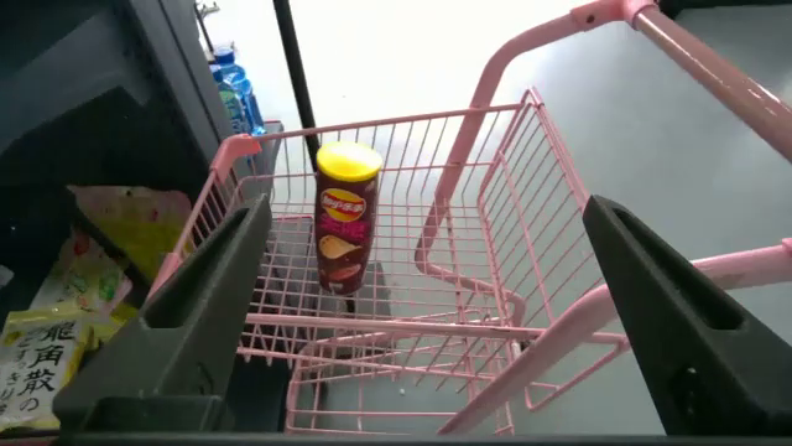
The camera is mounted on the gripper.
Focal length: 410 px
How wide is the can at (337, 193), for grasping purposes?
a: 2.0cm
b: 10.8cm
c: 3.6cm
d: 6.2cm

d: 6.2cm

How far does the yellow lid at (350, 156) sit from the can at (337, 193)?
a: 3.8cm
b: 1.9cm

a: 3.8cm

